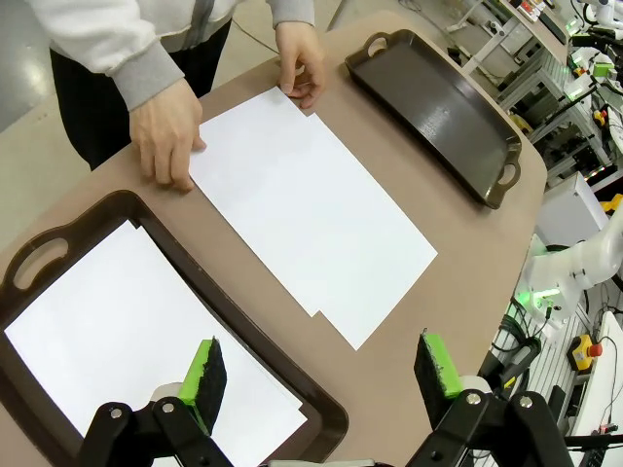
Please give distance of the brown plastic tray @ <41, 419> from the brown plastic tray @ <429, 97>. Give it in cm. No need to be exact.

83

